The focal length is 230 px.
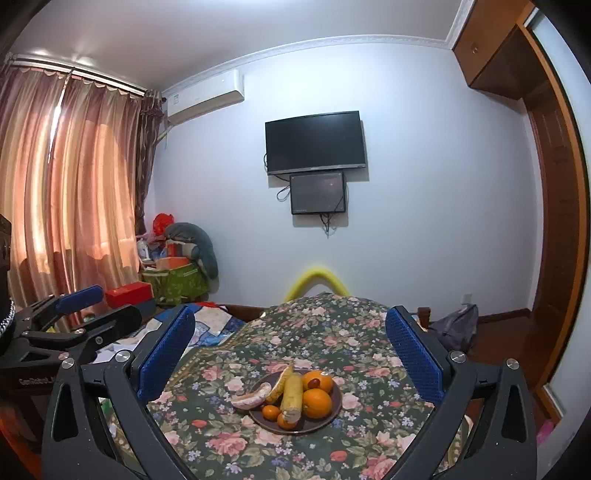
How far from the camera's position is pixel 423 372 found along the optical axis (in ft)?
0.237

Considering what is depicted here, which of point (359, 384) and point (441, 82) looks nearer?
point (359, 384)

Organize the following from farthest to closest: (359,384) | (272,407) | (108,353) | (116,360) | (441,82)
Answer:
(441,82)
(108,353)
(359,384)
(272,407)
(116,360)

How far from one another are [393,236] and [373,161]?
0.564 m

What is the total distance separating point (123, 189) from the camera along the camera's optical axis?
161.0 cm

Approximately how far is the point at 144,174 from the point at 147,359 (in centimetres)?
241.4

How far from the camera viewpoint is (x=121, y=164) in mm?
1587

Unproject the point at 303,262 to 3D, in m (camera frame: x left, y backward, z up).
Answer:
(-0.109, -1.749, -0.135)

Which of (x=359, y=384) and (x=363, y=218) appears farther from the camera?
(x=363, y=218)

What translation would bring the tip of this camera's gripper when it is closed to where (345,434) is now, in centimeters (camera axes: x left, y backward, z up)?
(-10.1, -16.5, -30.1)

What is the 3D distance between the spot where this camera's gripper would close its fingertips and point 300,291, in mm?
1662

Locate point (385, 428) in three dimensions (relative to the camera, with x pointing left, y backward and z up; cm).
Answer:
(-18.3, -29.7, -34.4)

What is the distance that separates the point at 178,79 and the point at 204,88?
0.500 meters

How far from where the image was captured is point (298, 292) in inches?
69.53

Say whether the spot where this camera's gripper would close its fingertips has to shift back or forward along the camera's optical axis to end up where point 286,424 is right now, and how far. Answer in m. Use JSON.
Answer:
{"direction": "forward", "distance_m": 0.184}

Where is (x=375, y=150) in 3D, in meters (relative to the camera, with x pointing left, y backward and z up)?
(-0.632, -1.477, 0.684)

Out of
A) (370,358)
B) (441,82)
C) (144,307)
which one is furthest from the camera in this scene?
(441,82)

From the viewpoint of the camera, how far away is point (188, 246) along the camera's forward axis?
5.898 ft

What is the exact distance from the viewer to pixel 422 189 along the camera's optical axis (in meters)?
1.419

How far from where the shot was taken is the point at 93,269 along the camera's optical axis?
1.328m

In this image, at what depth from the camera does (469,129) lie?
1.207m

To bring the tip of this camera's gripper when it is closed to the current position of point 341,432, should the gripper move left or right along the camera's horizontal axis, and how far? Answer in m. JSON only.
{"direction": "right", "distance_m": 0.094}

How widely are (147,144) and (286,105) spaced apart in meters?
1.438

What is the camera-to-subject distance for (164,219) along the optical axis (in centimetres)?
200.0

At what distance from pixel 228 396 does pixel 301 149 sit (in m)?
1.549

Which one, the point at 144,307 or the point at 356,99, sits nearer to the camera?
the point at 144,307

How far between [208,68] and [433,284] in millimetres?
2824
